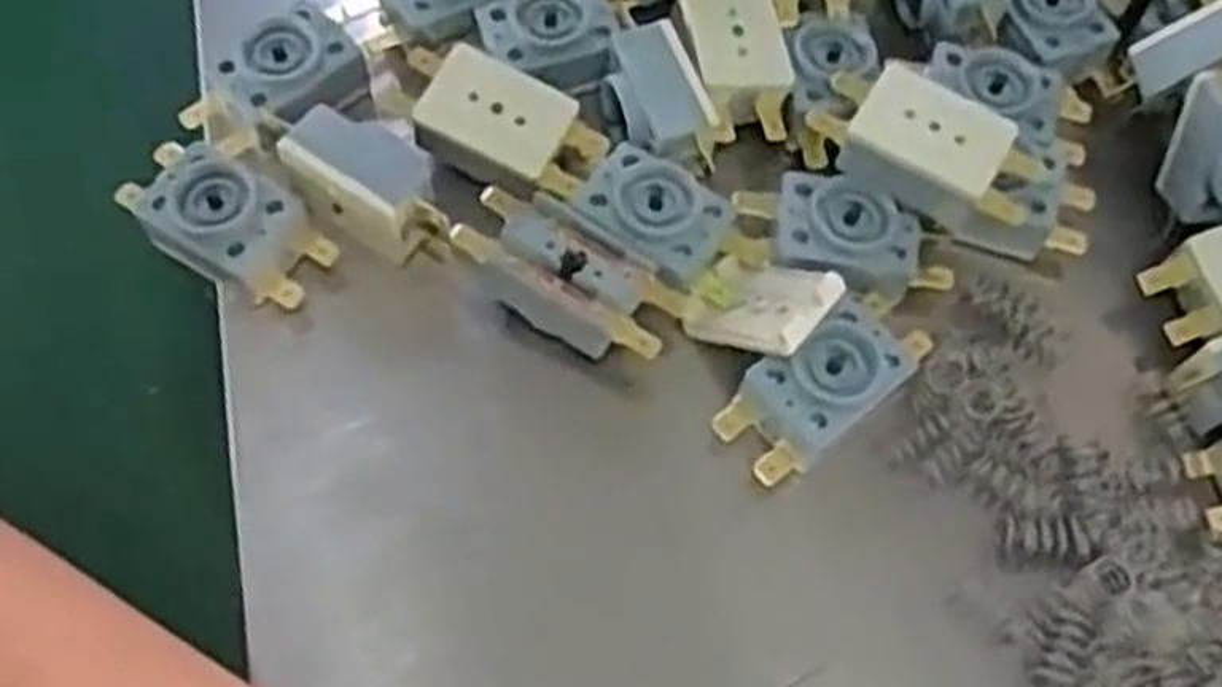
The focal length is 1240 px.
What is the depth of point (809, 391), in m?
0.298
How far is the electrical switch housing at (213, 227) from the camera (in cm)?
32.2
